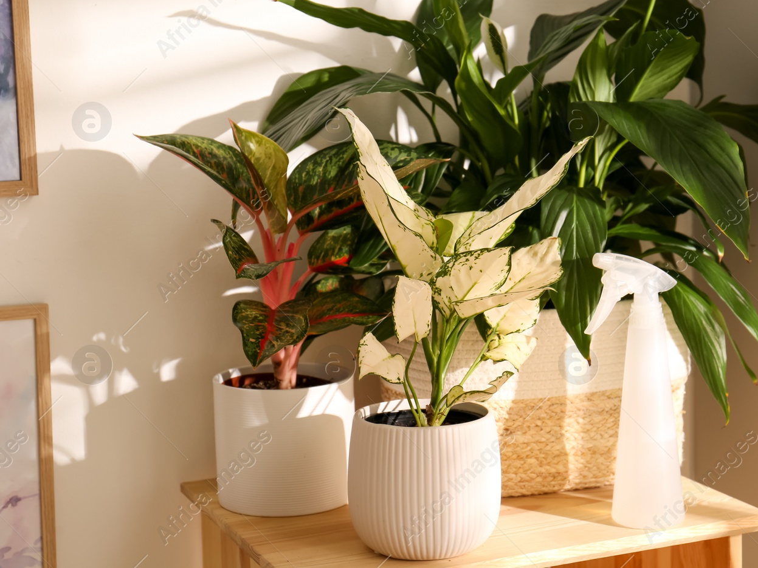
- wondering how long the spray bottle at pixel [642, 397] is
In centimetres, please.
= 22.6
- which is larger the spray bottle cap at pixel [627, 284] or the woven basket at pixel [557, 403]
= woven basket
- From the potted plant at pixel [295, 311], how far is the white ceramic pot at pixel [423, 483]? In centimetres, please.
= 18.0
